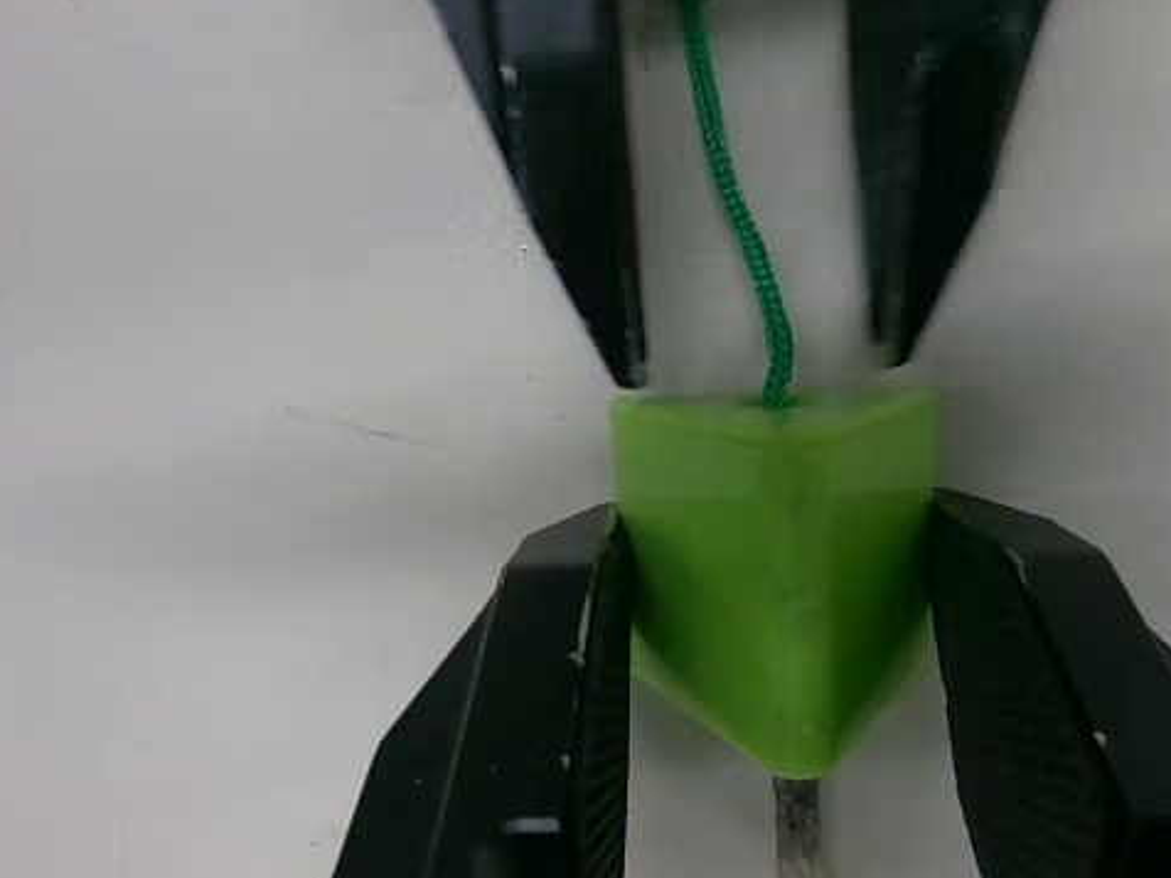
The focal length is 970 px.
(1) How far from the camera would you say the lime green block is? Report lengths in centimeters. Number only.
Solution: 7.8
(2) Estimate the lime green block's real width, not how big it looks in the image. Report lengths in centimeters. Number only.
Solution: 2.7
